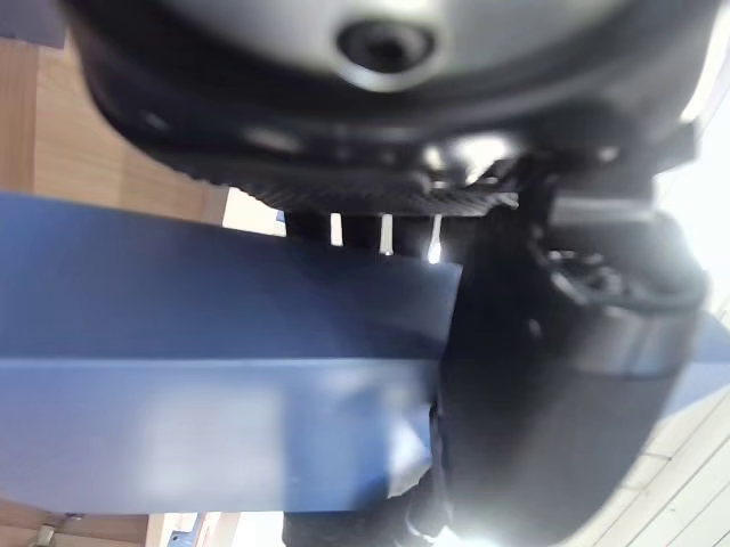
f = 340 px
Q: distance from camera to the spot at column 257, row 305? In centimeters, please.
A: 7.9
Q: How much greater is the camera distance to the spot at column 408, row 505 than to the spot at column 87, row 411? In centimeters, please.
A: 2.6
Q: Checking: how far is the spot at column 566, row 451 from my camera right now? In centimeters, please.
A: 5.2
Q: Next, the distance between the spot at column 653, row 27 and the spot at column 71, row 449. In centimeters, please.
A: 13.6
